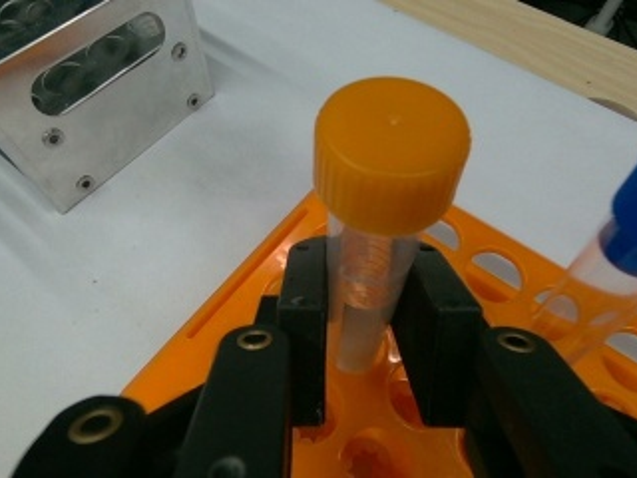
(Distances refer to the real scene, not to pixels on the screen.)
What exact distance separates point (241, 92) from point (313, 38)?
62 millimetres

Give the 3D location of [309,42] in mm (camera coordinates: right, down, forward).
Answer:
(-6, -121, 265)

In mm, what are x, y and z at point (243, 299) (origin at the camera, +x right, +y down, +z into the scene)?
(-23, 18, 131)

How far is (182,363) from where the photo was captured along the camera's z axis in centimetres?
12.1

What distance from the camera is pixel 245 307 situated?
130 millimetres

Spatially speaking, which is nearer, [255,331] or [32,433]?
[255,331]

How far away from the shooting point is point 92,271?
189 mm

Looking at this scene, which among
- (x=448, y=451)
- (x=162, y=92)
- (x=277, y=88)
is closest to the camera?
(x=448, y=451)

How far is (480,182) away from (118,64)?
17.6cm

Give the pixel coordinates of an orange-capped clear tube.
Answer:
(389, 158)

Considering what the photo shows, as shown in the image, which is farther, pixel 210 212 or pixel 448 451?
pixel 210 212

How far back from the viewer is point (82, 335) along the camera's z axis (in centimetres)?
17.5

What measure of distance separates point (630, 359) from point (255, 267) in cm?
11.5

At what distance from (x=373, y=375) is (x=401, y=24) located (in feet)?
0.773

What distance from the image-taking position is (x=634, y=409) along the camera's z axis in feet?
0.368

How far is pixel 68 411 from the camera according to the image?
61mm

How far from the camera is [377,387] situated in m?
0.119

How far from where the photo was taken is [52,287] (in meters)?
0.185

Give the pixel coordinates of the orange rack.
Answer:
[223,299]
